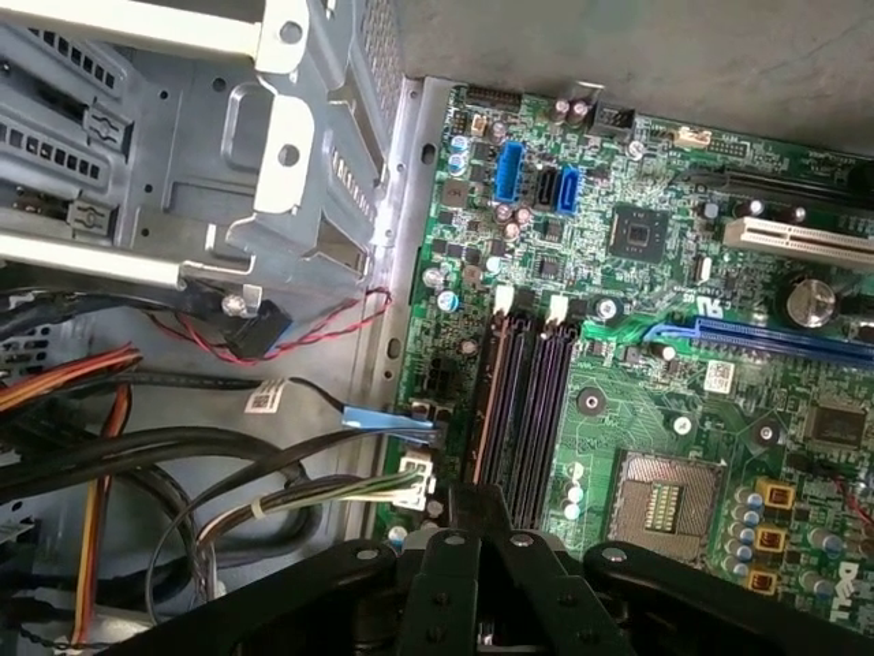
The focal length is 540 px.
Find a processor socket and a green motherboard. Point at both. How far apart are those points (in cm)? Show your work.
Processor socket: pixel (665, 500), depth: about 22.5 cm
Green motherboard: pixel (657, 356), depth: about 22.2 cm
Difference across the image: about 6.1 cm
Depth difference = 22.5 - 22.2 = 0.3 cm
Distance = sqrt(difference across the image^2 + depth difference^2) = sqrt(6.1^2 + 0.3^2) = 6.1 cm
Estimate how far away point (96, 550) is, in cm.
17.3
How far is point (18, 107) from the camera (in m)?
0.171
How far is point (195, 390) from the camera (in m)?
0.235
